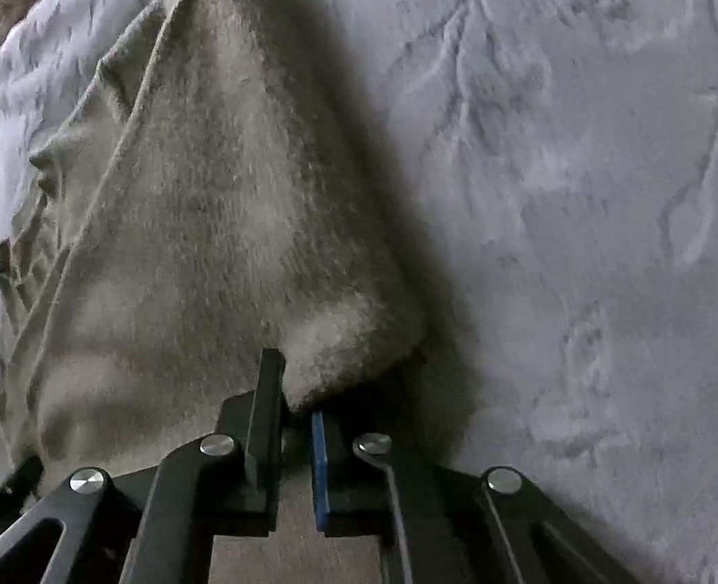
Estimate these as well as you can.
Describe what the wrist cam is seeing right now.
A black two-jaw gripper comes in from the bottom edge, right at the corner of a fuzzy brownish-olive cloth. The cloth is lying on a wrinkled grey-lavender fabric surface that fills the right side of the view. Lighting is fairly dim.
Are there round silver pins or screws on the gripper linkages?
Yes, round silver fasteners are visible on the gripper's black links.
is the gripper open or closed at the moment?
Slightly open, nearly closed
What is the Euclidean distance between the point @ 200,215 and point 510,481? Give it in cm.
10.9
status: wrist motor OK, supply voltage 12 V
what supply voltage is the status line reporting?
12 V
